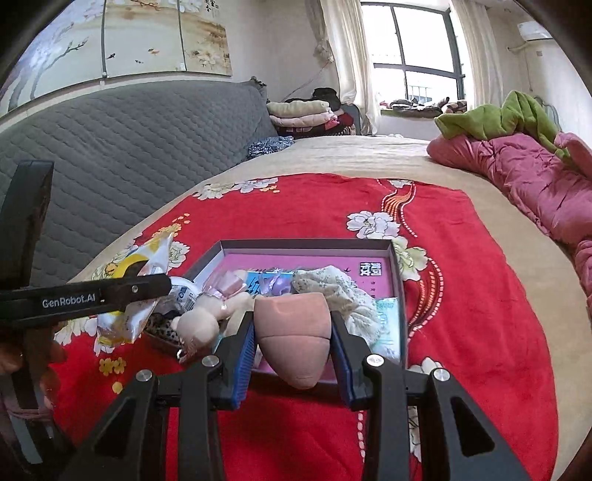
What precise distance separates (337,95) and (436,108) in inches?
47.89

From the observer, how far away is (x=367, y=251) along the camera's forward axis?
33.8 centimetres

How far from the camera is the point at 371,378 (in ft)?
0.222

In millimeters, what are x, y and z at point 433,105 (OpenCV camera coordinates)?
(1711, -1881, 1901)

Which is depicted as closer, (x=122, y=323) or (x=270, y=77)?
(x=122, y=323)

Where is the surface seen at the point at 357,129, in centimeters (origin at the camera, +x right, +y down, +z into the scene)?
(70.6, -142.4, 214.0)

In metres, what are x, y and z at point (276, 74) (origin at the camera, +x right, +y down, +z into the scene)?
(-0.208, -2.182, 2.020)

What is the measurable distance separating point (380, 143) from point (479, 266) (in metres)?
1.209

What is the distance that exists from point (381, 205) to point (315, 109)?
60.07 inches

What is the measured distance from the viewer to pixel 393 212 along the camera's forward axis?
43.2cm

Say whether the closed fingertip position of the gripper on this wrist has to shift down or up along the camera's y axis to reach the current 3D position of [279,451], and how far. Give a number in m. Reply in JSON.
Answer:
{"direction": "down", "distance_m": 0.127}

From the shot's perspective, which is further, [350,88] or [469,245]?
[350,88]

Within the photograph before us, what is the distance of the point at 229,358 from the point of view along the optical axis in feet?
0.253

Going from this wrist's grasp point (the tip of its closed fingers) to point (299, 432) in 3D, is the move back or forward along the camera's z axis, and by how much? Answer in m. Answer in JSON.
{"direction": "forward", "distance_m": 0.024}

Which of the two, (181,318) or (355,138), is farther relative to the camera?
(355,138)

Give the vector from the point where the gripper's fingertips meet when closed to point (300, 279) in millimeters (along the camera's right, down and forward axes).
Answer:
(5, -18, 75)

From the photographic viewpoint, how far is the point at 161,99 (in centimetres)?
67.8

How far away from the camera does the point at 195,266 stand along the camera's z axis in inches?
13.78

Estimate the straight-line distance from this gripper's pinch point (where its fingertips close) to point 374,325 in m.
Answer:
0.089

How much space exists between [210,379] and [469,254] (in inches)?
15.52

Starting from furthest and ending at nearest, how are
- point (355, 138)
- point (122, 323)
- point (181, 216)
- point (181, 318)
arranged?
point (355, 138) > point (181, 216) > point (181, 318) > point (122, 323)

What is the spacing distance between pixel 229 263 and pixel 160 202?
576 mm

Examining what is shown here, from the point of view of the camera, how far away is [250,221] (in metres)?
0.496

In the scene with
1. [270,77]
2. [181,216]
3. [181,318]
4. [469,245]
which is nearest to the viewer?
[181,318]

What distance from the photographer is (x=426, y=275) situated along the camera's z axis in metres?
0.280

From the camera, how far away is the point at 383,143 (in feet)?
3.829

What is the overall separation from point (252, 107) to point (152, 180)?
41.84 inches
